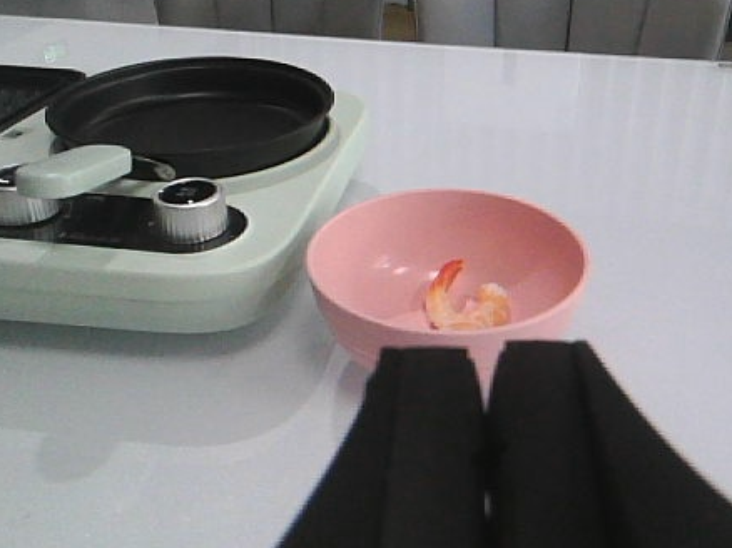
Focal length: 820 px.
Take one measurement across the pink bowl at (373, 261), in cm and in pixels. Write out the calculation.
True span: about 12.2 cm
Opposite edges: (307, 259), (575, 305)
Span in pixels = sqrt((575 - 307)^2 + (305 - 259)^2) = 272 px
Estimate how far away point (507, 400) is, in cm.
10.1
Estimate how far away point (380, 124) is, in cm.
68.3
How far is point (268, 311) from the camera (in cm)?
43.8
